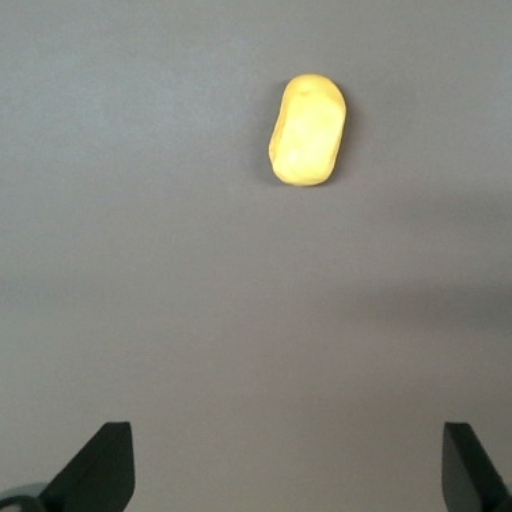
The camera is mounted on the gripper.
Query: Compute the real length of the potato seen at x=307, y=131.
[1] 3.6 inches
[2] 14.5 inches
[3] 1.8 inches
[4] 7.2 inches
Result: 1
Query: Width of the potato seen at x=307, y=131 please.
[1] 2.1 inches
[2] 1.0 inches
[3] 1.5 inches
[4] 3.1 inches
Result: 1
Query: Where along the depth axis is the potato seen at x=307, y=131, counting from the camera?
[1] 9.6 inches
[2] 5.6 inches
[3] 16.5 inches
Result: 3
